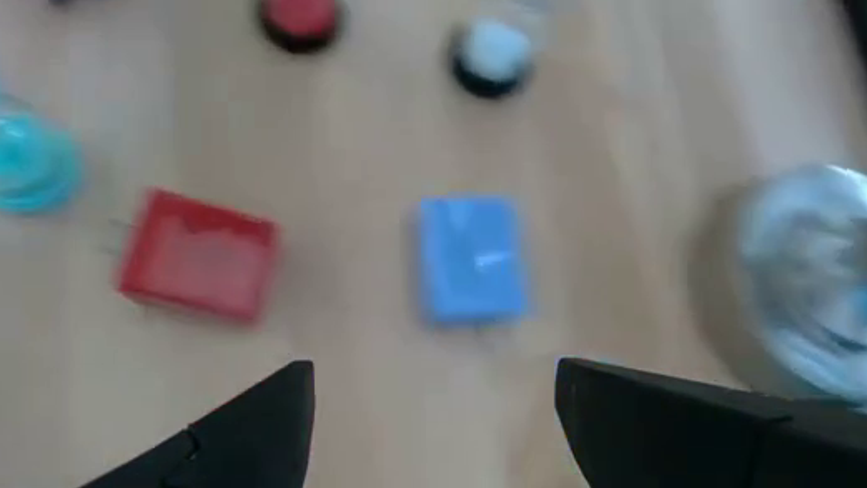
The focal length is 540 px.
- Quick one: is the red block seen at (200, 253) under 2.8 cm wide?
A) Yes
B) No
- B
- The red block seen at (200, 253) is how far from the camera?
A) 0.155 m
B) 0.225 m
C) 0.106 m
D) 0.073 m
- B
